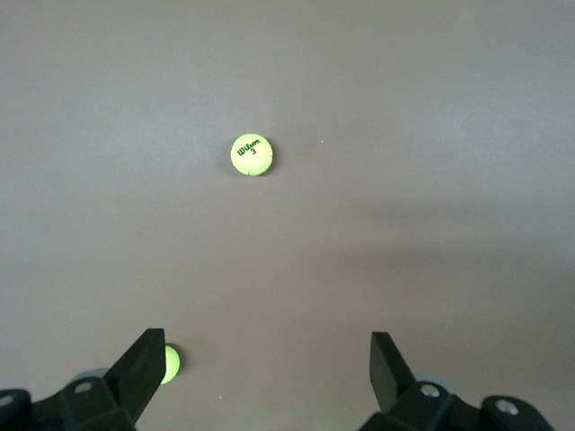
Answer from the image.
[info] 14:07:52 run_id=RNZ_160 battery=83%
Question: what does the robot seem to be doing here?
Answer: probably picking up tennis balls

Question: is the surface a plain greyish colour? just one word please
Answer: yes

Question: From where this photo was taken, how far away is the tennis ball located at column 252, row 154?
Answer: 0.551 m

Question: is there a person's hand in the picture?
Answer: no, there's no hand in view

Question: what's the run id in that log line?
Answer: the run id is RNZ_160.

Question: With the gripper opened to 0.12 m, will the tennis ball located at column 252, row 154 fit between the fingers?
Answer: Yes

